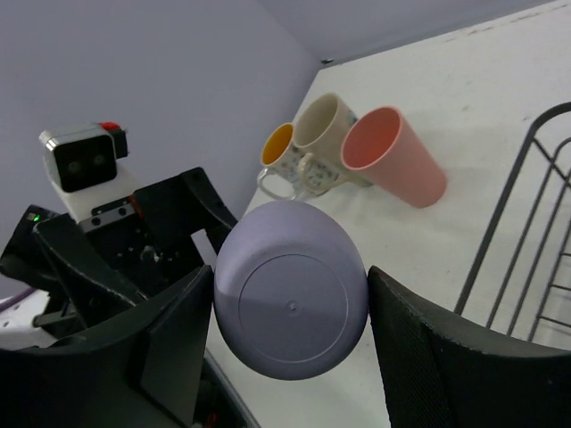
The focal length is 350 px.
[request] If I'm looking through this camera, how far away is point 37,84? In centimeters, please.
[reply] 62.9 cm.
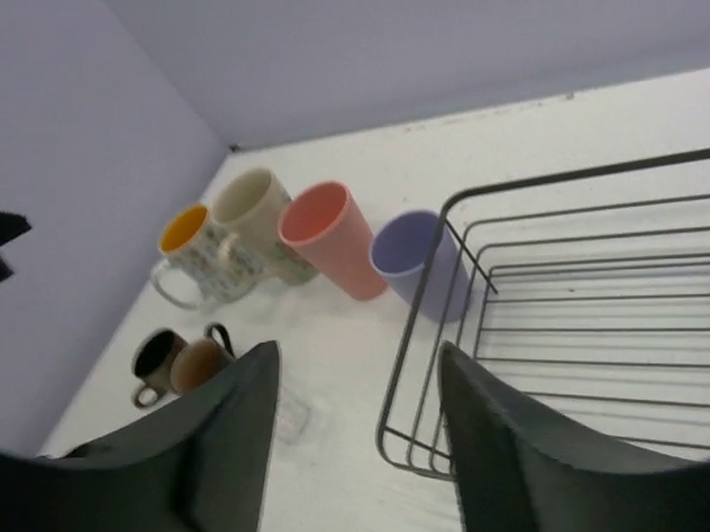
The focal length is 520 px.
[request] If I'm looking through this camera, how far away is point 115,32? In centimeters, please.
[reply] 88.1 cm.
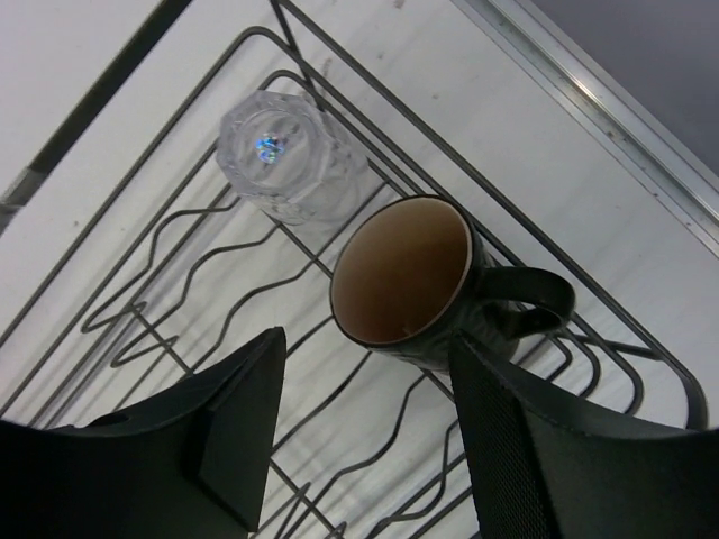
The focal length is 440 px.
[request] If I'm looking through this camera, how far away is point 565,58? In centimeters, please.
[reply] 26.2 cm.
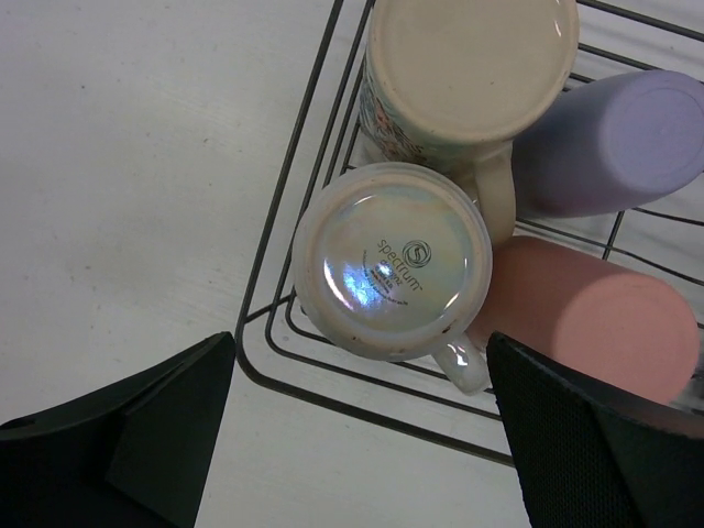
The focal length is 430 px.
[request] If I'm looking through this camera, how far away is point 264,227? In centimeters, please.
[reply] 31.9 cm.
